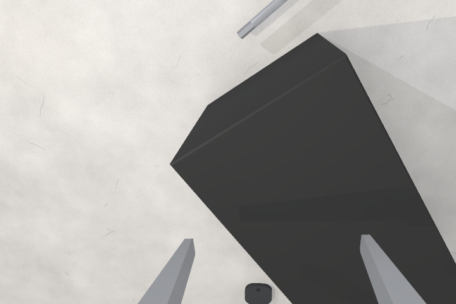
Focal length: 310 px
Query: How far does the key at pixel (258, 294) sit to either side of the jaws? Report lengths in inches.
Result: left by 0.5 inches
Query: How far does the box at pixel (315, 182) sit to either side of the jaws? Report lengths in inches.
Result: right by 0.6 inches
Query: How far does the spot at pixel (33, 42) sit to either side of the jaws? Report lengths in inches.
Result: left by 5.8 inches
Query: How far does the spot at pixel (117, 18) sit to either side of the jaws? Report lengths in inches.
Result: left by 3.7 inches
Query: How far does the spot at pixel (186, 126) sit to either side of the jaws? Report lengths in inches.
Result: left by 2.4 inches
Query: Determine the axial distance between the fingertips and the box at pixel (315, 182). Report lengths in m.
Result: 0.018 metres
